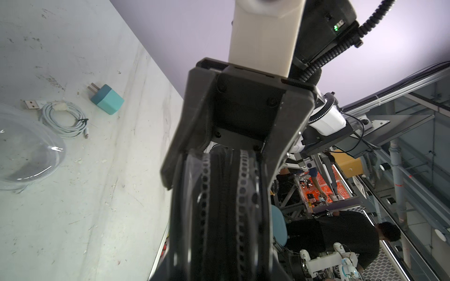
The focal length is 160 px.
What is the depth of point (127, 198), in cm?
30.6
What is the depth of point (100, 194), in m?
0.270
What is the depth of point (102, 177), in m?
0.283
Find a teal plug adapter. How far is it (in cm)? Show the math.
Pixel: (107, 99)
Edge pixels: (97, 105), (111, 88)
Size in the image = √((111 − 97)² + (105 − 88)²) = 22 px
Actual size ≈ 4.3 cm
Depth = focal length × actual size / size in the image = 160 × 4.3 / 22 = 31.3 cm
